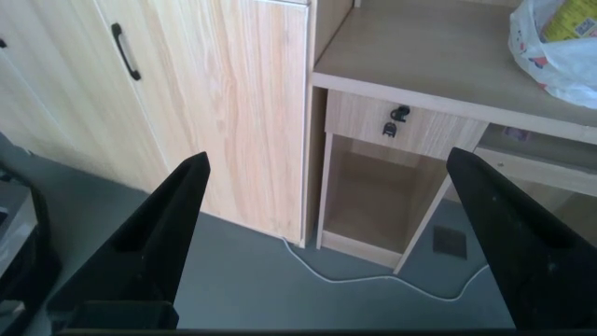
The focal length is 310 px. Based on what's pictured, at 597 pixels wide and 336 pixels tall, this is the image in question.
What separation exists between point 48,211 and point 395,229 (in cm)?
121.3

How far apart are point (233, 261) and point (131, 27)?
71.4cm

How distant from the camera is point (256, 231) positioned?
1059mm

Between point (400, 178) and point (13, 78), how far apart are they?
1.198m

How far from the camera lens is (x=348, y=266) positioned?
98.8 centimetres

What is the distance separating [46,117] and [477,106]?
1141 millimetres

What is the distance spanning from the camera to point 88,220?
3.469 ft

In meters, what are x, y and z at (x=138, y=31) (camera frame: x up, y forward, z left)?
(0.271, 0.560, 0.303)

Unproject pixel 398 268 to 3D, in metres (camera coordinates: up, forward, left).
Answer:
(-0.288, 0.938, -0.307)

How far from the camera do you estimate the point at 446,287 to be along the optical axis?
0.959 meters

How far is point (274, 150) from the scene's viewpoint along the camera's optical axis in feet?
2.256

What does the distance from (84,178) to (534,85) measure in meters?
1.414

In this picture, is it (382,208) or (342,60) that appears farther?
(382,208)

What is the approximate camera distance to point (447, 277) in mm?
977

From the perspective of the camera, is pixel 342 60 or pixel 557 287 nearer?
pixel 557 287

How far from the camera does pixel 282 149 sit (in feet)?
2.226

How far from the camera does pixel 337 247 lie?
0.997m

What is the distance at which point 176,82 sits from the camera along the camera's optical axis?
2.047ft

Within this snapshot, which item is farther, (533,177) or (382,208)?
(382,208)

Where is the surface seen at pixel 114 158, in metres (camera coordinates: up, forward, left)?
(0.054, 0.941, 0.583)

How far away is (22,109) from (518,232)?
1.254 metres

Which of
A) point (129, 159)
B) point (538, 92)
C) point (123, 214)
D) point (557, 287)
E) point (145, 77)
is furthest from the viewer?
point (123, 214)

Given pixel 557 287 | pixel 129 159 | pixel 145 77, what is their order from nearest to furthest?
pixel 557 287
pixel 145 77
pixel 129 159
